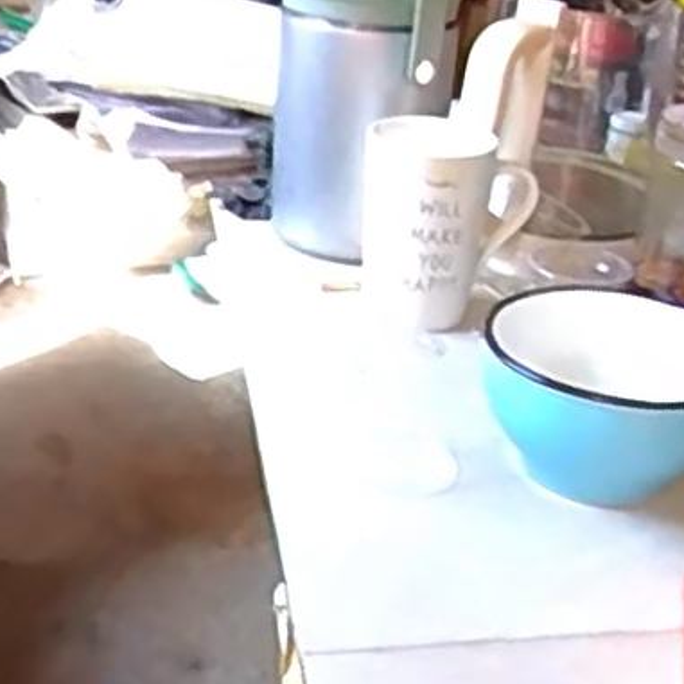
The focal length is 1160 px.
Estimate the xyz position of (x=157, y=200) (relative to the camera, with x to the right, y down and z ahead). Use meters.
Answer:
(-0.295, -0.227, 1.884)

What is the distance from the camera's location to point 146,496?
135.3cm

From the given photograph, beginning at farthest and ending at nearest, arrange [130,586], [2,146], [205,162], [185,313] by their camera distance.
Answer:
[185,313]
[2,146]
[130,586]
[205,162]

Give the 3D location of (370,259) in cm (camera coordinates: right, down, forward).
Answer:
(2.0, -5.7, 80.5)

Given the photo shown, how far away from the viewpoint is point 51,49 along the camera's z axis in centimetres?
168.6

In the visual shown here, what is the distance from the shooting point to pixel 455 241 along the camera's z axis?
0.734 metres

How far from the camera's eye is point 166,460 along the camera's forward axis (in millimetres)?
1419

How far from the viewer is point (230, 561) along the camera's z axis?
122.4 cm

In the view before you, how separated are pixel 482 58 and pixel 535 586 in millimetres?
399

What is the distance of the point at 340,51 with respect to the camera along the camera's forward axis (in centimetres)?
81.0

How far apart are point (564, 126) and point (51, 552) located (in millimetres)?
690

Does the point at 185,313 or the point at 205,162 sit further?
the point at 185,313

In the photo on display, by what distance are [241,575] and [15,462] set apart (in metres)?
0.358

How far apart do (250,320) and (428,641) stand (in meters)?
1.308

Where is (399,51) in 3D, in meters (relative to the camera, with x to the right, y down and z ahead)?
(0.040, -0.200, 0.799)

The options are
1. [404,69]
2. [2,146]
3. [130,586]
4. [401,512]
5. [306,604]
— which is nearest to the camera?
[306,604]

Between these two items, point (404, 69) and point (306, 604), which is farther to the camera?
point (404, 69)

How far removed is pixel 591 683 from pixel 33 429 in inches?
43.17

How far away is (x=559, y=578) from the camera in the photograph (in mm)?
533

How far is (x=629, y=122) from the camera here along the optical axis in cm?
105.2

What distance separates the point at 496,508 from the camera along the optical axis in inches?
23.14

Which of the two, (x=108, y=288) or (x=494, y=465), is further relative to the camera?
(x=108, y=288)

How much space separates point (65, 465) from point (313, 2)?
30.14 inches
